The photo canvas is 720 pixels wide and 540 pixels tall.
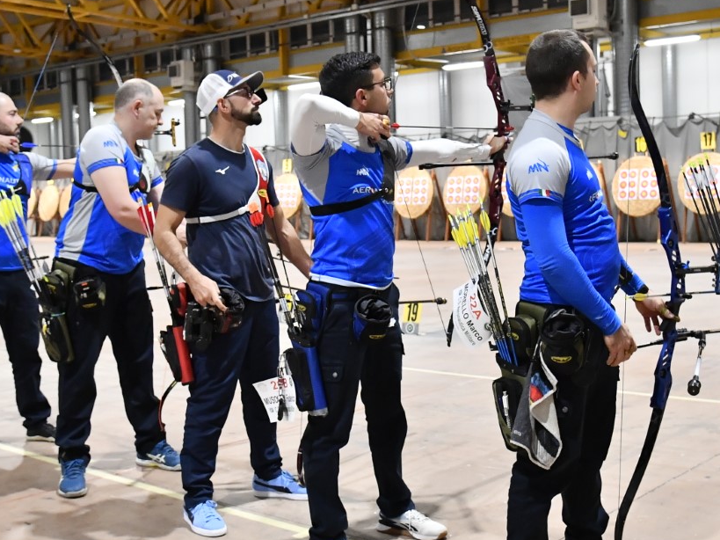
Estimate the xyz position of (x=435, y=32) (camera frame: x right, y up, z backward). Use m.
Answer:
(1.31, 4.09, -16.81)

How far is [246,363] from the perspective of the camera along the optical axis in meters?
3.33

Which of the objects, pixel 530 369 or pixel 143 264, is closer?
pixel 530 369

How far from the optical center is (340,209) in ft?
9.35

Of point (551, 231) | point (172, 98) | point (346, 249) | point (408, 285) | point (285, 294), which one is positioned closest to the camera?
point (551, 231)

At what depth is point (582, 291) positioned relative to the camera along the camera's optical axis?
214 centimetres

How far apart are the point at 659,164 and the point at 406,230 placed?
14951mm

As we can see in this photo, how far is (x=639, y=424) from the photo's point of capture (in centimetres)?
430

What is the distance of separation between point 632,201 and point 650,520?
1192 centimetres

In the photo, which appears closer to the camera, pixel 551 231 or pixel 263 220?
pixel 551 231

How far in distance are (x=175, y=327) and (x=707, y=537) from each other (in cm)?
184

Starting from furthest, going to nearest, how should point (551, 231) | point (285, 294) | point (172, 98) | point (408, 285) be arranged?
point (172, 98) > point (408, 285) > point (285, 294) > point (551, 231)

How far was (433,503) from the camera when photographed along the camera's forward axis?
131 inches

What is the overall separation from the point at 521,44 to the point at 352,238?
1410 centimetres

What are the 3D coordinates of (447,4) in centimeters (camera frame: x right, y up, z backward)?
(149, 452, -1661)

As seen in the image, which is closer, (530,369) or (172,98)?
(530,369)

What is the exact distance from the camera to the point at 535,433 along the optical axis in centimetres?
224

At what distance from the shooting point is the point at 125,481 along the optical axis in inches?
150

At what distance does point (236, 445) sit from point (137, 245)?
3.42ft

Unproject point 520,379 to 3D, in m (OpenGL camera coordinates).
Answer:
(0.39, -0.26, -2.33)

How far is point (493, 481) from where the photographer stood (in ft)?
11.6

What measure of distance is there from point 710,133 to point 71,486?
11902 millimetres

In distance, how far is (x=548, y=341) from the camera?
2223 mm
